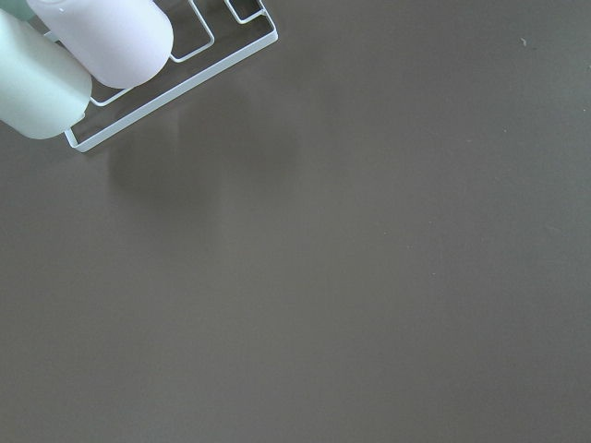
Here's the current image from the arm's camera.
The depth of the point at column 103, row 186 is 41 centimetres.
From the viewpoint of this photo, the point at column 357, row 60 is 40 centimetres away.
The segment joining the point at column 367, row 384 and the point at column 103, row 186 has a length of 30 centimetres.
